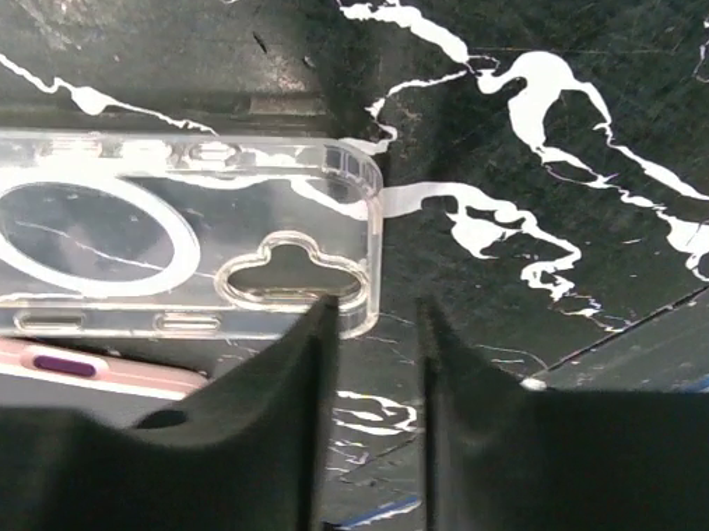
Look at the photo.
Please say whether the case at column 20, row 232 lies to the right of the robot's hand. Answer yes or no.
No.

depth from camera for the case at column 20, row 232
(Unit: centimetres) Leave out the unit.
15.8

